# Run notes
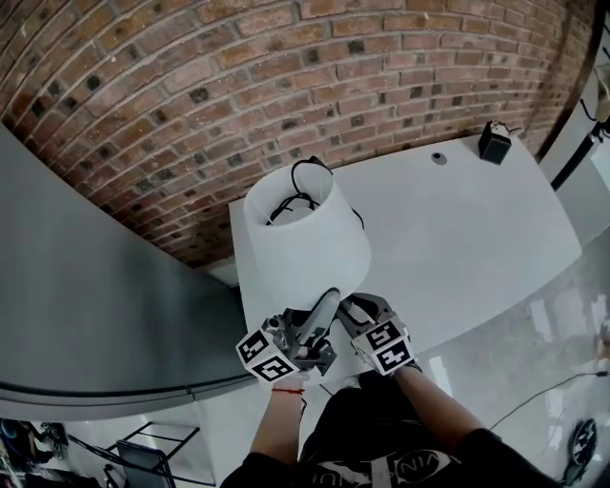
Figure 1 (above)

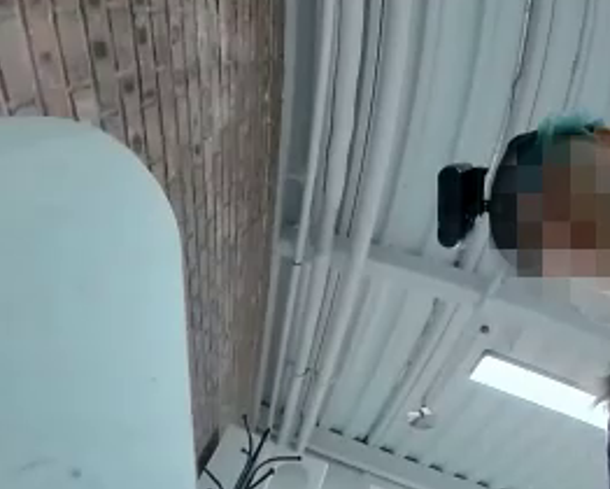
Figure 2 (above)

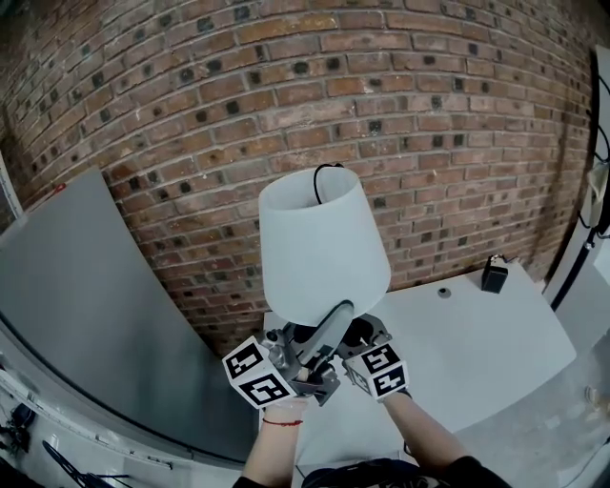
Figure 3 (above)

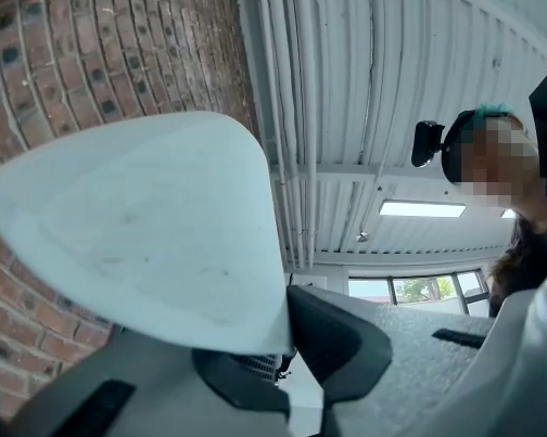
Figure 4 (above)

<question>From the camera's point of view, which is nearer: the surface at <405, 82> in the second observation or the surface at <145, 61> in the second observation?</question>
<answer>surface at <145, 61> in the second observation</answer>
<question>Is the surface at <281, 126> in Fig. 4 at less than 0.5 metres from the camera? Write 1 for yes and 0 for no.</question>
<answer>0</answer>
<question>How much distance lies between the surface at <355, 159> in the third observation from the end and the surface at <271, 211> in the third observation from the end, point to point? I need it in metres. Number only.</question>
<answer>0.48</answer>
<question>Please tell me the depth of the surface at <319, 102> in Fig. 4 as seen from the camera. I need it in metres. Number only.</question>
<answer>1.27</answer>
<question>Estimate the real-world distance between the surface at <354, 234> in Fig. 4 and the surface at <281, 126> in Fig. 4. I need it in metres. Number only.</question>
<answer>2.07</answer>
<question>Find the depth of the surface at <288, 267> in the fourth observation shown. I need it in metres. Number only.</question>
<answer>2.90</answer>
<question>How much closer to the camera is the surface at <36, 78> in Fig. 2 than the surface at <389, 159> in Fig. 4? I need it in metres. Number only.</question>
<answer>1.08</answer>
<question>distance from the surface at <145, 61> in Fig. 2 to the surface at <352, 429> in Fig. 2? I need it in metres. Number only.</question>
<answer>3.04</answer>
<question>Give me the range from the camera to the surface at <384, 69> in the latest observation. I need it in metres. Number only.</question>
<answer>0.90</answer>
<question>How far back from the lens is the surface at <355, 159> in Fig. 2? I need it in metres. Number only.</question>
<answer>1.79</answer>
